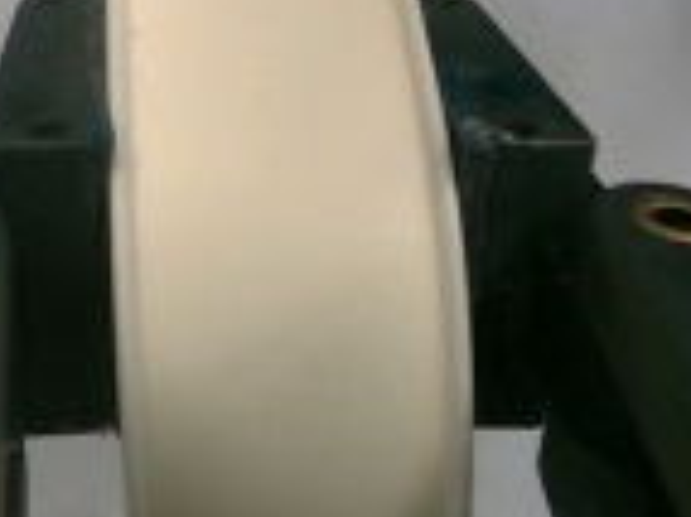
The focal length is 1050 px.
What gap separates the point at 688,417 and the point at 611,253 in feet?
0.053

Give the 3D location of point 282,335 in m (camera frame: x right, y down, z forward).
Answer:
(-0.005, 0.006, 0.082)

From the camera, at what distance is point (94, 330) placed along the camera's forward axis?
85 millimetres

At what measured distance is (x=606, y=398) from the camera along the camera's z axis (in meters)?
0.082

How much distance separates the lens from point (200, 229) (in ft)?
0.268

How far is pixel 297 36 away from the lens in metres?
0.089

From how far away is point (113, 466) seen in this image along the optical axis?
0.601 feet

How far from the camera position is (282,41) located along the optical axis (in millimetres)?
89

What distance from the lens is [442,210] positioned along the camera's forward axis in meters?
0.085

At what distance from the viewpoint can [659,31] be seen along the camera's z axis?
10.74 inches

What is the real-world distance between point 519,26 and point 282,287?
0.198m

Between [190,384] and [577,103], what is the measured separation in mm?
189

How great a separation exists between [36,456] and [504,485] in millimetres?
83

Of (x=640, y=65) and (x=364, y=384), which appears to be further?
(x=640, y=65)

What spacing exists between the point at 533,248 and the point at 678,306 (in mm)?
16

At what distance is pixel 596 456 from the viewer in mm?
84

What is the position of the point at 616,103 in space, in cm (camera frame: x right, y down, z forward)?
(6.2, -3.7, 25.5)

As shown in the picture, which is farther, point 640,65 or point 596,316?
point 640,65

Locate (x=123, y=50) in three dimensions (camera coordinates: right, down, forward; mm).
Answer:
(-19, -18, 87)

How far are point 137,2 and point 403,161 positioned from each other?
27 millimetres

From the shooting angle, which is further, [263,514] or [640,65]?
[640,65]
